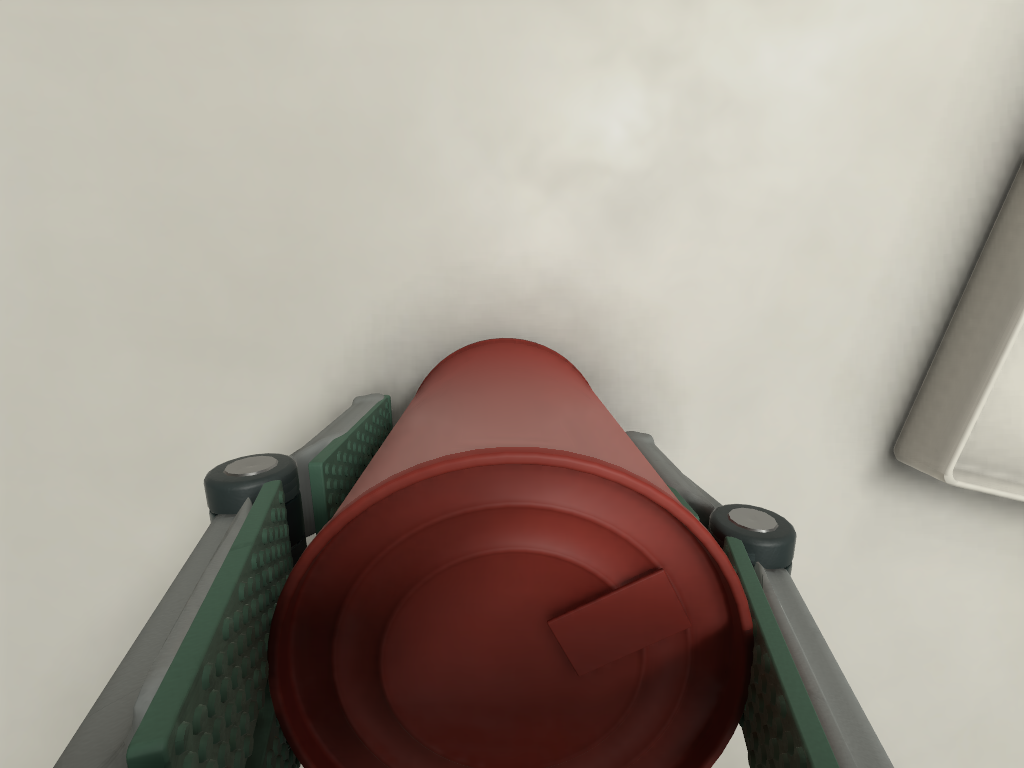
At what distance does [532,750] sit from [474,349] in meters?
0.137

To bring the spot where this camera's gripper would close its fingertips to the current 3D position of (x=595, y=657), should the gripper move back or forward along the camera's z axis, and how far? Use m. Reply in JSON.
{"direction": "back", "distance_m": 0.082}

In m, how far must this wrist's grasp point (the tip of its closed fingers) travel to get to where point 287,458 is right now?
0.079

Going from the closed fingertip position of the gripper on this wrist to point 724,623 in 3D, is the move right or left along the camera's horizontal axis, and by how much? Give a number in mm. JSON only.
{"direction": "right", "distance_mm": 43}

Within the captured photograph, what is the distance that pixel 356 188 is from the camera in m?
0.198

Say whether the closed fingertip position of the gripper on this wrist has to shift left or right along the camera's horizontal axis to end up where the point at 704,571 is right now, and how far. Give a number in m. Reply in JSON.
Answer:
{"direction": "right", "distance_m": 0.038}

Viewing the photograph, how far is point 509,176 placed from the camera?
198 millimetres

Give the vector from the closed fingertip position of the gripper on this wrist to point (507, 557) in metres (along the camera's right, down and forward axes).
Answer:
(0.001, -0.005, -0.085)

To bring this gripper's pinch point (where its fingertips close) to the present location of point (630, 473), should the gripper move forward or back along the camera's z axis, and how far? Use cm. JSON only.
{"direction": "back", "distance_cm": 9.1}

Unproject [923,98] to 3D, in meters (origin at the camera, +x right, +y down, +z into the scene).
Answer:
(0.171, -0.119, 0.196)

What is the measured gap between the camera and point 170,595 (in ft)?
0.259

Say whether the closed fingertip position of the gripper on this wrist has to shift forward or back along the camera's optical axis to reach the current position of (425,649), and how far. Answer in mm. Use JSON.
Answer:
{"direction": "back", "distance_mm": 81}

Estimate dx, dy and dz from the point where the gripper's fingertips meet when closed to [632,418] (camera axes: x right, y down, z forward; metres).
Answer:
(0.059, -0.021, 0.053)

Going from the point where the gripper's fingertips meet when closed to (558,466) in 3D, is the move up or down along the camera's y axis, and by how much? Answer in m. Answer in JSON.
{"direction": "up", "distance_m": 0.024}

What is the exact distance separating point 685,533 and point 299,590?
72mm

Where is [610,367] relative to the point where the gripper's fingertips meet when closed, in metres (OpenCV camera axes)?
(0.048, -0.045, 0.047)

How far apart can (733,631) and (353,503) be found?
0.076m

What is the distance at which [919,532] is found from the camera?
0.243m

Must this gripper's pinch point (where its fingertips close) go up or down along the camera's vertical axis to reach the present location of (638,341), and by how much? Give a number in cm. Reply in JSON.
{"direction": "up", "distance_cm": 5.7}

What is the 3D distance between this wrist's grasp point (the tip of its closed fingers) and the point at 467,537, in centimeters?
8.7
